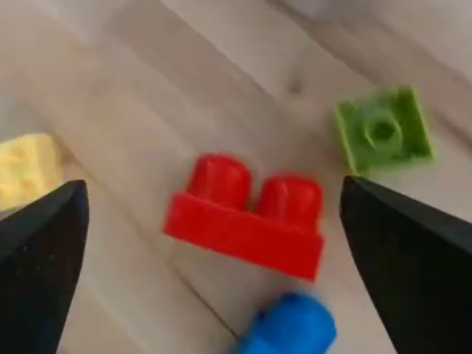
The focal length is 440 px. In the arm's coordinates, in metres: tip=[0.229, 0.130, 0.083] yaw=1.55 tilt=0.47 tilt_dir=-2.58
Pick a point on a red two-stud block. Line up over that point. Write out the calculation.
Red two-stud block: at (246, 216)
Spot straight below the gripper: (262, 175)
Gap right in the picture ≈ -0.003 m
Gap up in the picture ≈ -0.014 m
Picture right, in the arm's axes = (cos(yaw), sin(yaw)) = (cos(1.55), sin(1.55)) = (0.021, 1.000)
Picture up, in the arm's axes = (-sin(yaw), cos(yaw)) = (-1.000, 0.021)
Move = gap right × picture right + gap up × picture up = -0.003 × (0.021, 1.000) + (-0.014) × (-1.000, 0.021) = (0.014, -0.003) m
New position = tip + move = (0.229, 0.130) + (0.014, -0.003) = (0.243, 0.127) m
Length of the move = √(0.014² + (-0.003)²) = 0.014 m
Already lined up (within 0.02 m)? 0.014 < 0.02, so yes
